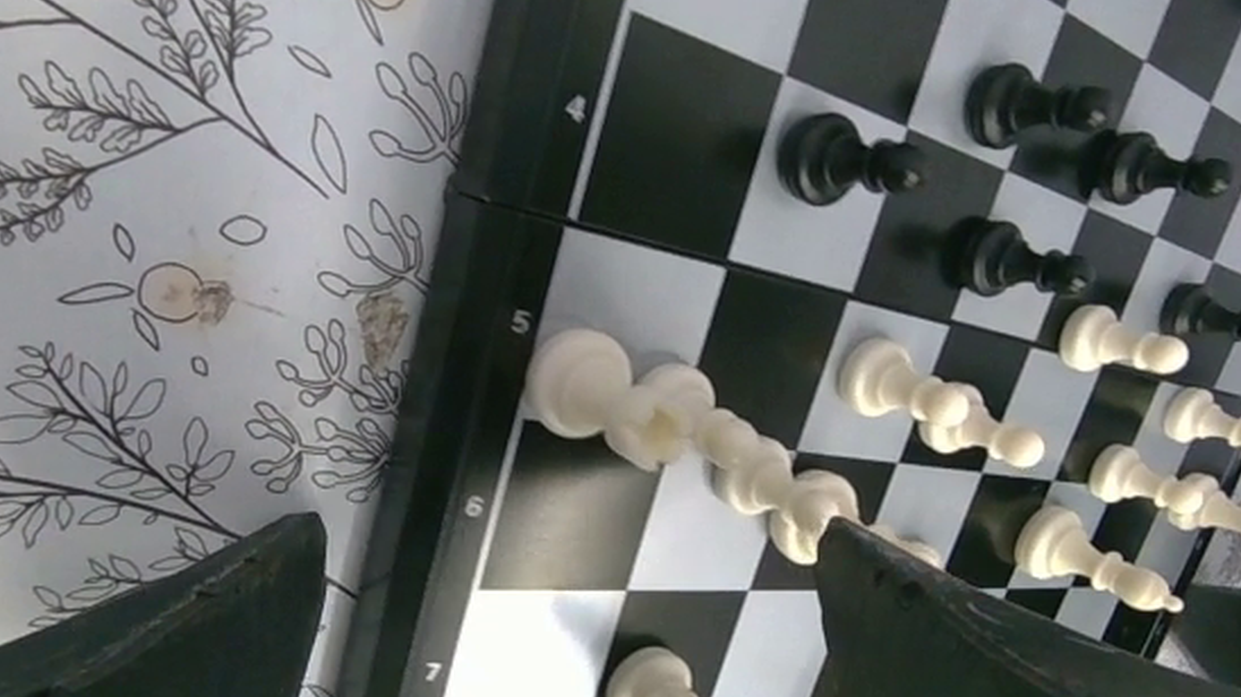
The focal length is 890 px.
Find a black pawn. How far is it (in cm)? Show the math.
Location: (825, 159)
Opposite edges: (781, 166), (910, 145)
Size in the image = sqrt((910 - 781)^2 + (166 - 145)^2) = 131 px
Actual size ≈ 2.1 cm
Depth = focal length * actual size / size in the image = 890 * 2.1 / 131 = 14.3 cm
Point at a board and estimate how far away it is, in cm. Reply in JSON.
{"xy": [685, 12], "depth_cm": 13.6}
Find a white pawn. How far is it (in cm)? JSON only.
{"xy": [1097, 340], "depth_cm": 20.8}
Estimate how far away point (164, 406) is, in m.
0.13
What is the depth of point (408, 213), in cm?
14.2
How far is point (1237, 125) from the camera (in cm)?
21.5
